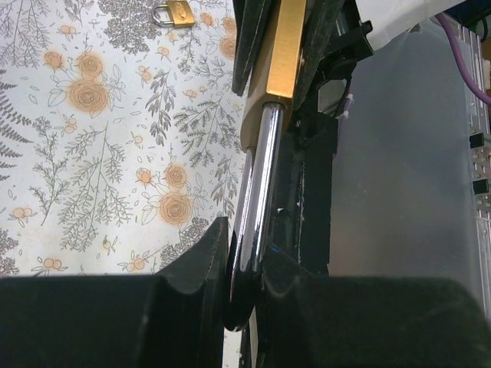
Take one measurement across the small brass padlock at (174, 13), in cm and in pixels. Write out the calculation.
Real span ≈ 5.5 cm
Edges: (152, 13), (192, 13)
Apparent span = 192 - 152 = 40 px
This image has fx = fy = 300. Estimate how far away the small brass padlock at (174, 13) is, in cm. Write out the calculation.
Distance from the camera = focal length · real span / apparent span = 300 · 5.5 / 40 = 41.2 cm
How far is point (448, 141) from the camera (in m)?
0.637
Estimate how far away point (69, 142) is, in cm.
34.2
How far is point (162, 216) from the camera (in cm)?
36.8
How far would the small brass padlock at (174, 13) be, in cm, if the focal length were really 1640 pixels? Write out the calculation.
Distance from the camera = focal length · real span / apparent span = 1640 · 5.5 / 40 = 225.5 cm
